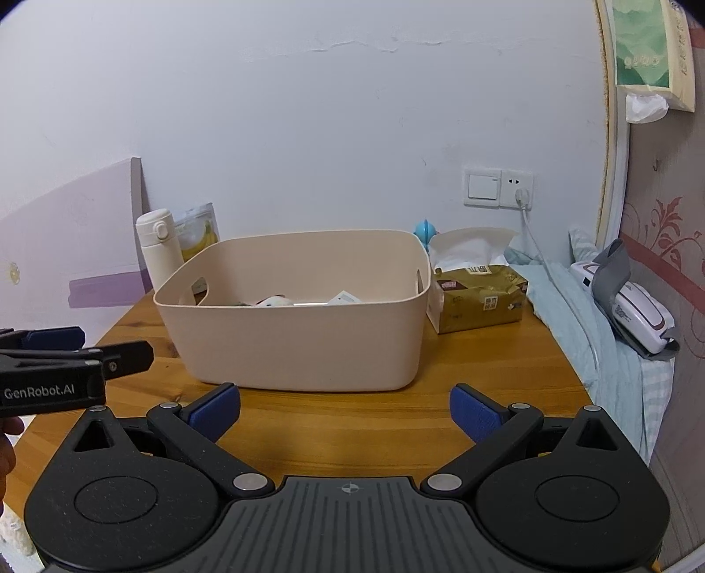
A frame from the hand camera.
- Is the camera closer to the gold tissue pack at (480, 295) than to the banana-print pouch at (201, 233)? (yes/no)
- yes
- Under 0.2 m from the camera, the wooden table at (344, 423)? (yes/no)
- no
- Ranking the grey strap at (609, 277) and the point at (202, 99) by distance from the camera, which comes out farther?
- The point at (202, 99) is further away.
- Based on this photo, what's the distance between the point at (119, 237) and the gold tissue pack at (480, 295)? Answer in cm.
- I get 81.9 cm.
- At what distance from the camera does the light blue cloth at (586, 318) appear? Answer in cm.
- Around 41.2 cm.
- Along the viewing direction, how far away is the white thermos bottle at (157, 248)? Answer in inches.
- Somewhere near 17.1 in.
